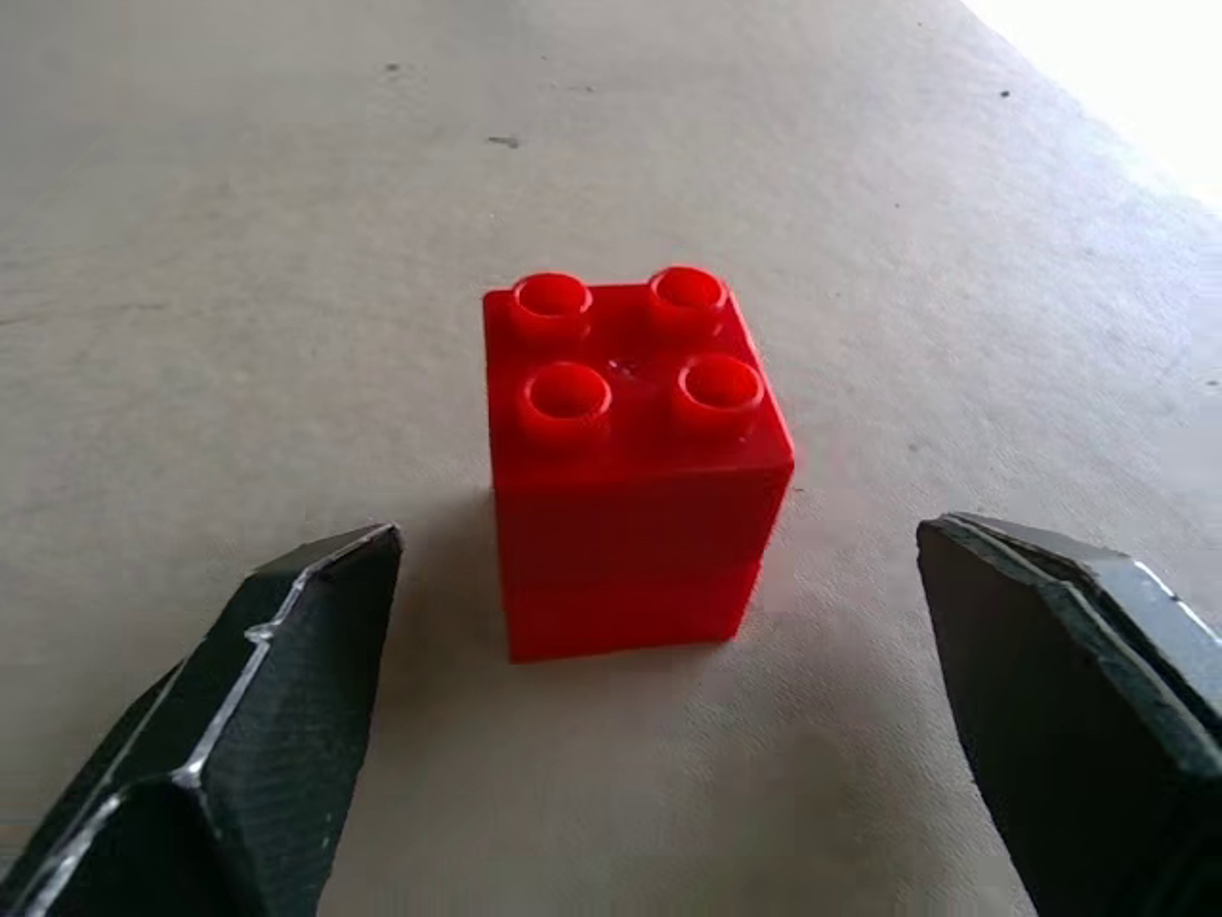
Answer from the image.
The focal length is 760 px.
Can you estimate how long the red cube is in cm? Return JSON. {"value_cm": 4.8}
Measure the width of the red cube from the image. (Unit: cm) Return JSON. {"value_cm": 3.2}
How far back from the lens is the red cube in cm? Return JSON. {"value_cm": 7.8}
